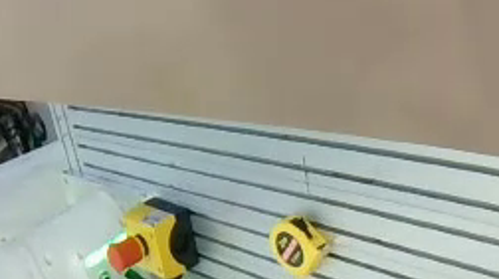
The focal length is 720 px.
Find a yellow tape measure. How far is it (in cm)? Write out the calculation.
Pixel: (299, 246)
Edge pixels: (278, 224), (317, 263)
Size in the image = √((317 − 278)² + (263 − 224)²) = 55 px
Physical size ≈ 5.7 cm
Distance from the camera = focal length × physical size ÷ size in the image = 720 × 5.7 ÷ 55 = 74.6 cm
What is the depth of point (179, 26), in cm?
51.9
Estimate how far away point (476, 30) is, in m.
0.33
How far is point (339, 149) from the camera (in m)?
0.64
